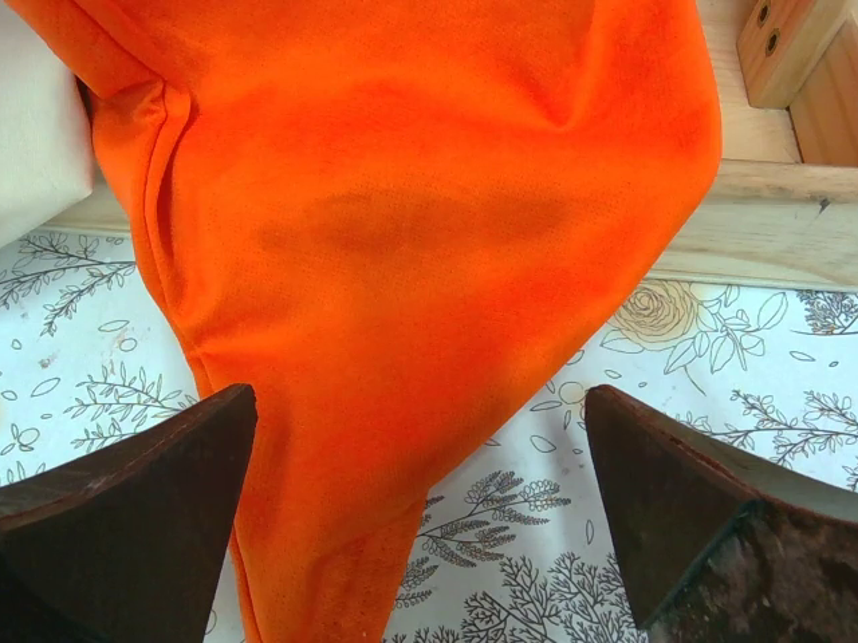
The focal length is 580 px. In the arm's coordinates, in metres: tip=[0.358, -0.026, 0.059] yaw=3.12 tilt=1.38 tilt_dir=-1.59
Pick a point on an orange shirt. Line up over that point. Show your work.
Orange shirt: pixel (412, 241)
Going straight down, the gripper lands at: (422, 444)
Error right in the image ~ -0.002 m
Error up in the image ~ 0.063 m
Image right, in the arm's axes = (cos(yaw), sin(yaw)) = (cos(3.12), sin(3.12)) = (-1.000, 0.022)
Image up, in the arm's axes = (-sin(yaw), cos(yaw)) = (-0.022, -1.000)
Move = error right * image right + error up * image up = -0.002 * (-1.000, 0.022) + 0.063 * (-0.022, -1.000) = (0.001, -0.063) m
New position = tip + move = (0.358, -0.026) + (0.001, -0.063) = (0.359, -0.089) m
Distance to move = sqrt(0.001**2 + (-0.063)**2) = 0.063 m
Already lined up (within 0.02 m)? 0.063 >= 0.02, so no
